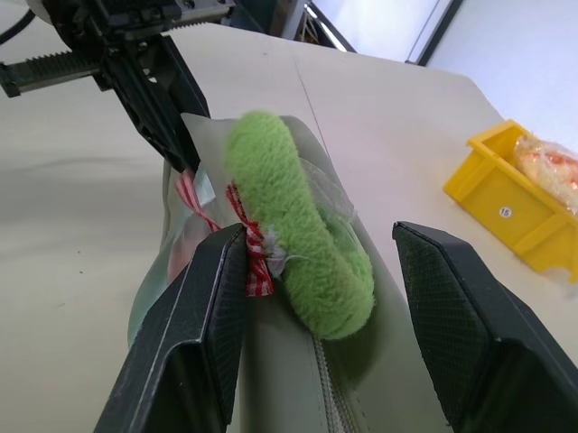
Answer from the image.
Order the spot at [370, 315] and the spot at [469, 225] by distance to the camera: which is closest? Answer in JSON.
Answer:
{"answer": "spot at [370, 315]"}
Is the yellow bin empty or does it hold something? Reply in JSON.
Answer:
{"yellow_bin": "holds something"}
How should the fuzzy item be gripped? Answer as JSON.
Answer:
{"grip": "gentle", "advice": "close softly around the plush body and avoid snagging the string"}
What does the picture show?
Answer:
A gripper's black fingers are around a fuzzy lime-green item with red and white string, resting on a grey zippered pouch, with another robotic gripper and a yellow bin on the pale table.
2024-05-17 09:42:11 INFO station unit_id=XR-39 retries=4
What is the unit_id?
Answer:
The unit_id is XR-39.
